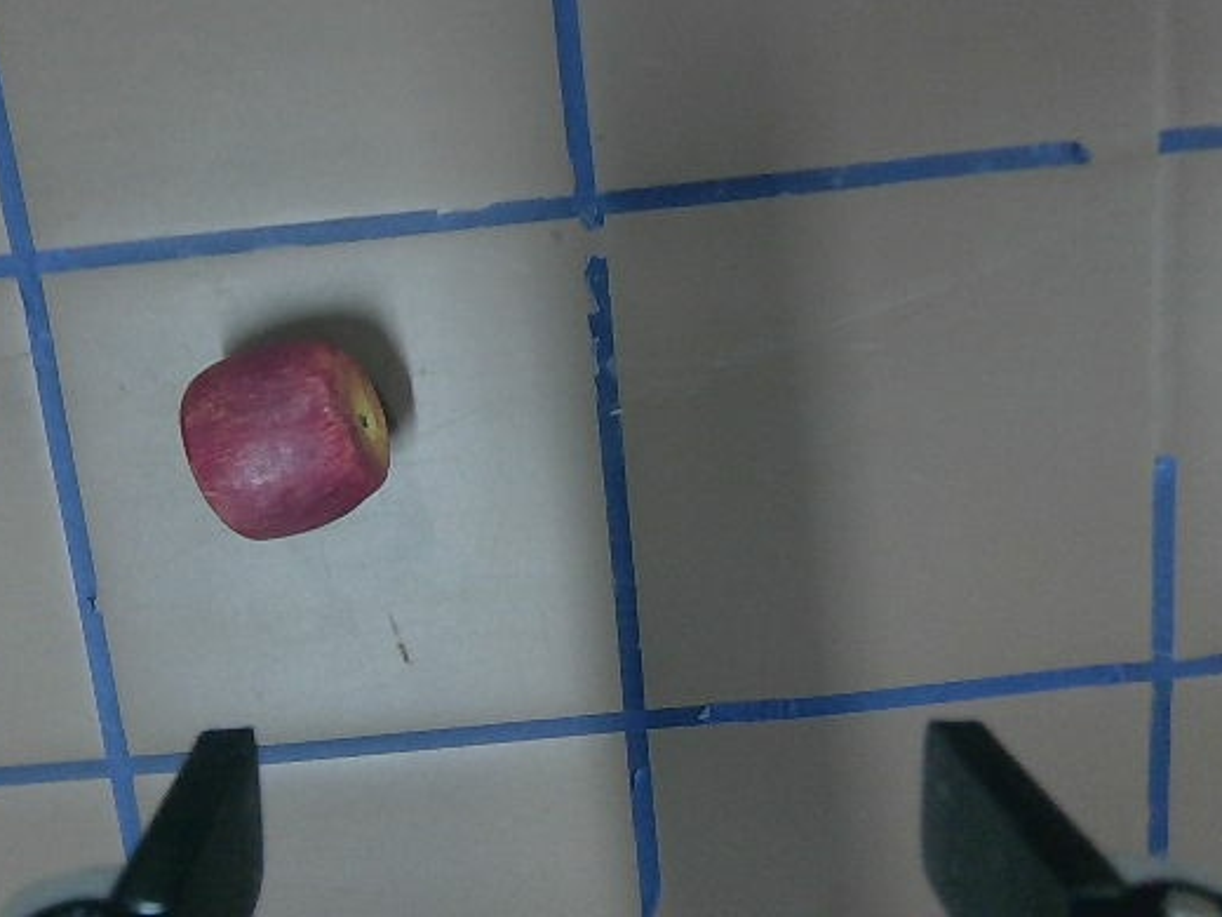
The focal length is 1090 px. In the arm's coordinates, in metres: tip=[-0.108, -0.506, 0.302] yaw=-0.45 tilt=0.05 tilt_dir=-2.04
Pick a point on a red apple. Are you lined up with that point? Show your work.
Red apple: at (283, 422)
Where the gripper would land: (534, 372)
Gap right in the picture ≈ -0.095 m
Gap up in the picture ≈ -0.005 m
Picture right, in the arm's axes = (cos(yaw), sin(yaw)) = (cos(-0.45), sin(-0.45)) = (0.900, -0.435)
Picture up, in the arm's axes = (-sin(yaw), cos(yaw)) = (0.435, 0.900)
Move = gap right × picture right + gap up × picture up = -0.095 × (0.900, -0.435) + (-0.005) × (0.435, 0.900) = (-0.088, 0.037) m
Target = tip + move = (-0.108, -0.506) + (-0.088, 0.037) = (-0.196, -0.469) m
Distance to move = √((-0.088)² + 0.037²) = 0.095 m
Lined up (within 0.02 m)? 0.095 ≥ 0.02, so no
